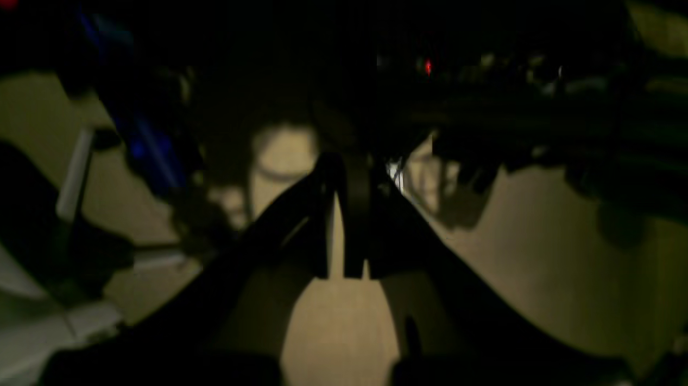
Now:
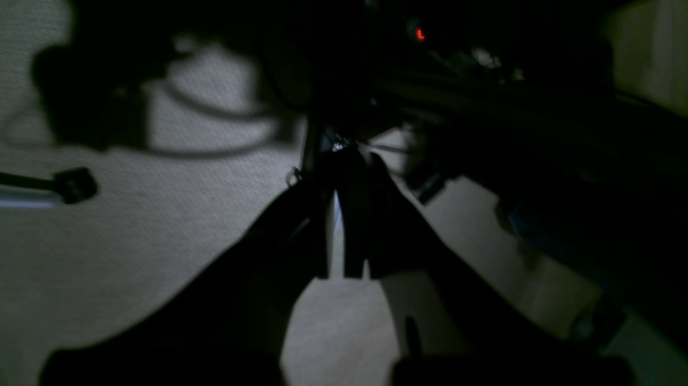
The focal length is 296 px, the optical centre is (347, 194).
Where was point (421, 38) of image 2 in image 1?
[429, 68]
